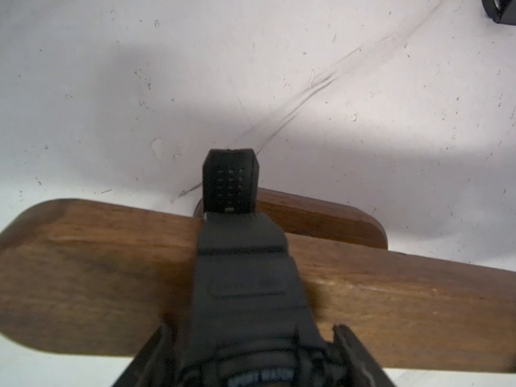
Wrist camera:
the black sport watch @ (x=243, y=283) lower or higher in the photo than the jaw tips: higher
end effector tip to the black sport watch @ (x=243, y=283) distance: 1.3 in
